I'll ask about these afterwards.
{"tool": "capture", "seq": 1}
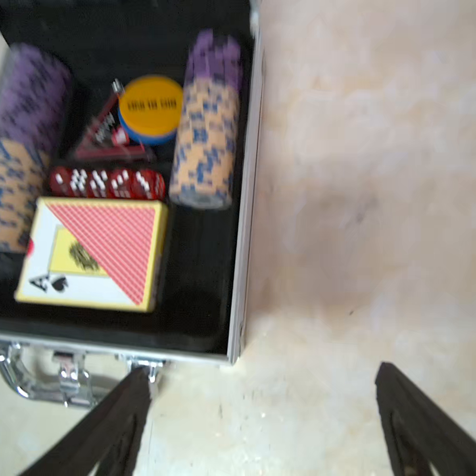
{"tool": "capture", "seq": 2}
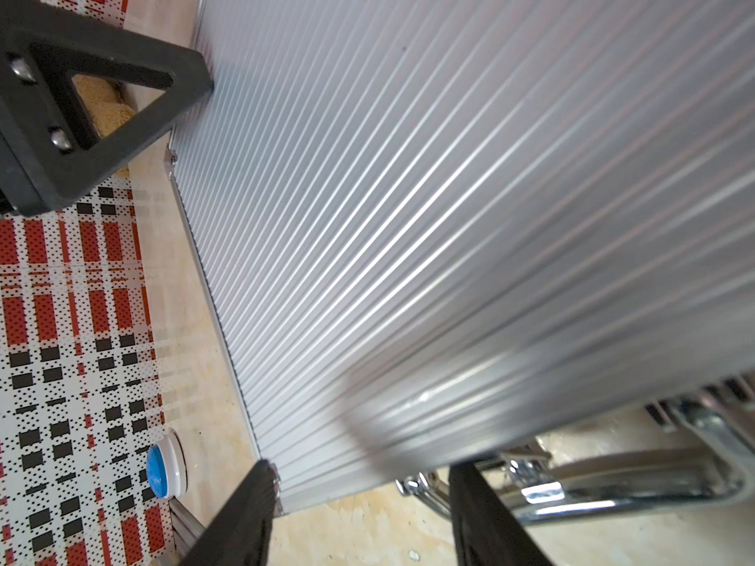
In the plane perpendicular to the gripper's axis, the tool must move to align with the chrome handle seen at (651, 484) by 8.5 centimeters right and 0.1 centimeters up.
